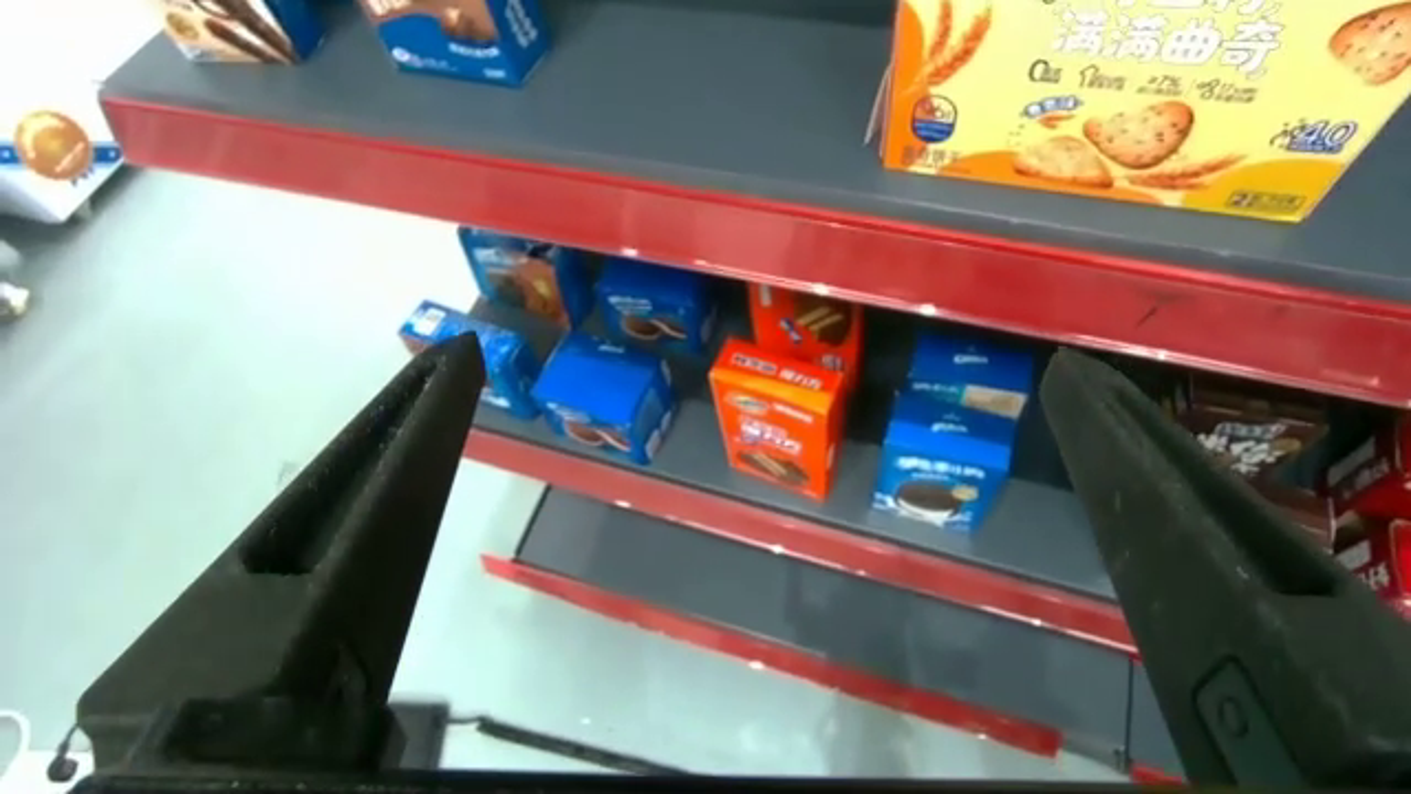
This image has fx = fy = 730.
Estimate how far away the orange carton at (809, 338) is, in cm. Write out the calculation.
Real size ≈ 10.5 cm
Opposite edges: (753, 327), (861, 349)
Size in pixels = √((861 − 753)² + (349 − 327)²) = 110 px
Distance from the camera = focal length × real size ÷ size in pixels = 730 × 10.5 ÷ 110 = 69.7 cm
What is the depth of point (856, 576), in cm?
108.9
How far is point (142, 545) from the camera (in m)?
1.401
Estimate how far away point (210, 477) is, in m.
1.457
